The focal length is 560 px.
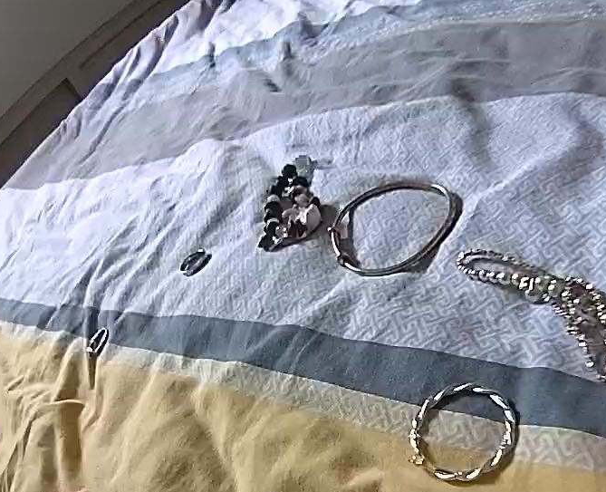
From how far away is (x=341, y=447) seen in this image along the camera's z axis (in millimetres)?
208

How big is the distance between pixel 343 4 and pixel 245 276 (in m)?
0.498

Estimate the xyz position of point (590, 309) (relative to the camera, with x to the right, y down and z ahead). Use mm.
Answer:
(109, 22, 193)

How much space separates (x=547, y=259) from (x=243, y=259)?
177 millimetres

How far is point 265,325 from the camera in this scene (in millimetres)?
280

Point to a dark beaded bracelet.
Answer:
(289,207)

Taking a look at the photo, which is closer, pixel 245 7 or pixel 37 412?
pixel 37 412

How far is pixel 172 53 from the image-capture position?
96.6 cm

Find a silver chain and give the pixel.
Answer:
(561, 302)

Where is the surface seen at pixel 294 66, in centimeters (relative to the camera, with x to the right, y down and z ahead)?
(-1.8, -18.5, 56.0)

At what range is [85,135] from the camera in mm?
838

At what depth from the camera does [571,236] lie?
224mm

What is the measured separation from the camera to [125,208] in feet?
1.665

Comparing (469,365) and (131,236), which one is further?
(131,236)

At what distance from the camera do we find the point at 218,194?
0.411m

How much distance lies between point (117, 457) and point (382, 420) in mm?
157

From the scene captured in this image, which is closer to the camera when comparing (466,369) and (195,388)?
(466,369)

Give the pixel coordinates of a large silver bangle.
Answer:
(394,226)

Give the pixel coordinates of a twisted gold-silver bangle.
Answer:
(466,435)

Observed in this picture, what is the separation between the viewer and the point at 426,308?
0.237 m

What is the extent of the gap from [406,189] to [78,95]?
64.19 inches
